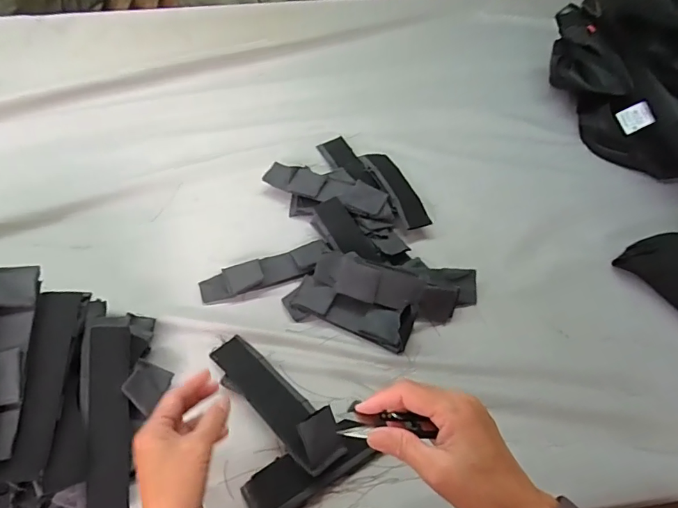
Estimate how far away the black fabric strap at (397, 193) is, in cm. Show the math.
Edges: (372, 153), (423, 227)
Real span ≈ 13.9 cm
Span in the image = √((423 - 372)² + (227 - 153)²) = 90 px
Focal length ≈ 450 px
Distance from the camera = focal length × real span / span in the image = 450 × 13.9 / 90 = 69.5 cm
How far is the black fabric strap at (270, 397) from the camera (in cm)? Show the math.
Edges: (232, 337), (335, 461)
Real span ≈ 17.5 cm
Span in the image = √((335 - 232)² + (461 - 337)²) = 161 px
Distance from the camera = focal length × real span / span in the image = 450 × 17.5 / 161 = 48.9 cm
